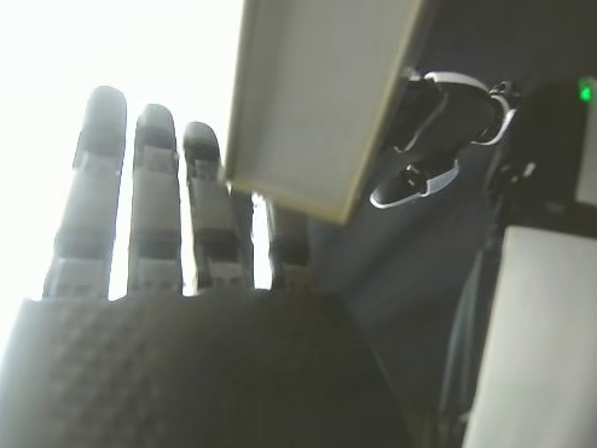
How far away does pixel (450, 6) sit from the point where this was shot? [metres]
0.657 m
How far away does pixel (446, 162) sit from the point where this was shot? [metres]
0.440 m
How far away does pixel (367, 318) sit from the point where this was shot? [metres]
0.939 m
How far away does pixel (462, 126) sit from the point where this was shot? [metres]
0.411 m
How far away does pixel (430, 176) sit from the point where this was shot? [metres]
0.442 m
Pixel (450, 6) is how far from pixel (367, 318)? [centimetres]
66.3 cm
